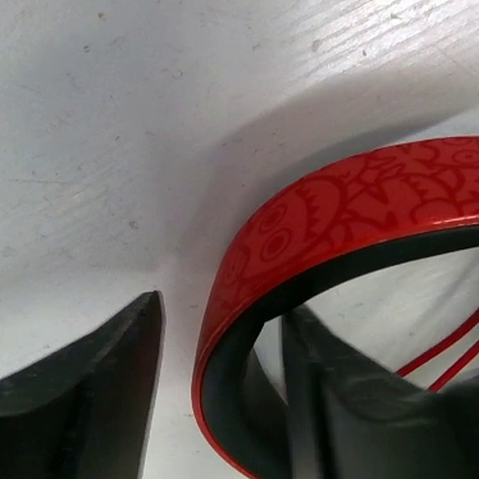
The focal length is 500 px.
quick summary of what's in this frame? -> A curved red patterned band with a black inner side sits on a scuffed, light surface, with dark gripper fingers in front and thin red cords to the right.
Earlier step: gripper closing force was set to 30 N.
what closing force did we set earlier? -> 30 N
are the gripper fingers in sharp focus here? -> No, the fingers at the bottom edge look blurry.
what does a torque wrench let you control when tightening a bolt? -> The tightening torque applied
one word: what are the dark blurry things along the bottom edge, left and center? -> Fingers
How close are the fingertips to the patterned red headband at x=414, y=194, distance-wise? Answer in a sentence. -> The gap between the jaw tips and the patterned red headband at x=414, y=194 is about 2.6 inches.
